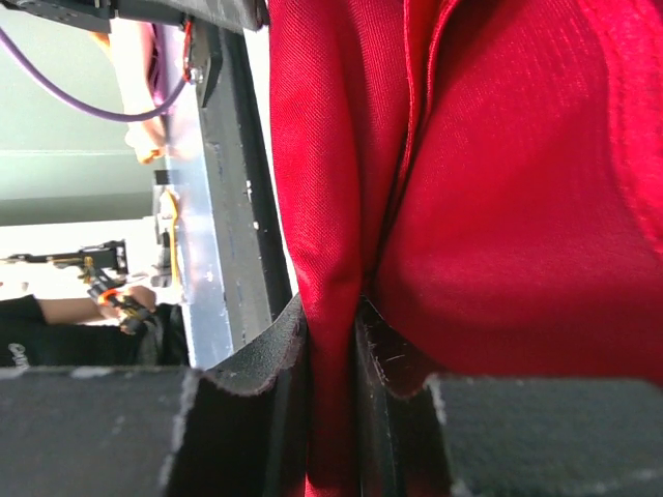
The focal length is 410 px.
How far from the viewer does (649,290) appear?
68mm

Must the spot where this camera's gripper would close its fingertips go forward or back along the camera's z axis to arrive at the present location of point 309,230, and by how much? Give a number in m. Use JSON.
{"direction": "back", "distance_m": 0.035}

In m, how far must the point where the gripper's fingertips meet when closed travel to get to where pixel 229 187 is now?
0.202

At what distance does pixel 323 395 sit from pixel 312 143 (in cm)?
6.9

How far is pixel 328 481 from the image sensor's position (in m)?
0.113

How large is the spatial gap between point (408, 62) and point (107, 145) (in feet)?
5.820

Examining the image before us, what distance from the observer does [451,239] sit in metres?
0.108

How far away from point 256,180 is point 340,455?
0.198 meters

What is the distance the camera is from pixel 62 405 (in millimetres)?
33

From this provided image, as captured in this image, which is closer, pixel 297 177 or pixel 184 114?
pixel 297 177

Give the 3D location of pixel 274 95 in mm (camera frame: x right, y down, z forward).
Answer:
(-18, -46, 119)

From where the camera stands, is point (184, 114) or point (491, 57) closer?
point (491, 57)

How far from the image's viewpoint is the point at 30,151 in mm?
1521

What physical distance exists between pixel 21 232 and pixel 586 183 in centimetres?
236.7

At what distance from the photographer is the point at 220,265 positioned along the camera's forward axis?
0.370m

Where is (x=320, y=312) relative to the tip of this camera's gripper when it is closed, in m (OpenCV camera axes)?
(-0.003, 0.000, -0.036)

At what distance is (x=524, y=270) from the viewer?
89 millimetres

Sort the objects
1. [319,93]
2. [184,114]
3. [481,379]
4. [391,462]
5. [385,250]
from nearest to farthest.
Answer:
1. [481,379]
2. [391,462]
3. [319,93]
4. [385,250]
5. [184,114]

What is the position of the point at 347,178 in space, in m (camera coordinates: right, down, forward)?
(0.003, -0.020, 0.114)

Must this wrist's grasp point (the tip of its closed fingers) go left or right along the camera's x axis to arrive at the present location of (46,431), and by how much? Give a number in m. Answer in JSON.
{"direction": "left", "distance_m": 0.021}

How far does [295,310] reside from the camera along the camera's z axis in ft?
0.386

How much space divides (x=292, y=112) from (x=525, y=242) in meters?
0.070

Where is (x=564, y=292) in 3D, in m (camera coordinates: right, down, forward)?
(0.046, 0.008, 0.082)

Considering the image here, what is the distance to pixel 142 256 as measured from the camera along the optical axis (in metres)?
0.989

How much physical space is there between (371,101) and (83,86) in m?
1.373

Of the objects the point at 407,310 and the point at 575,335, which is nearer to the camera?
the point at 575,335

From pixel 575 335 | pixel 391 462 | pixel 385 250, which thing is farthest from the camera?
pixel 385 250
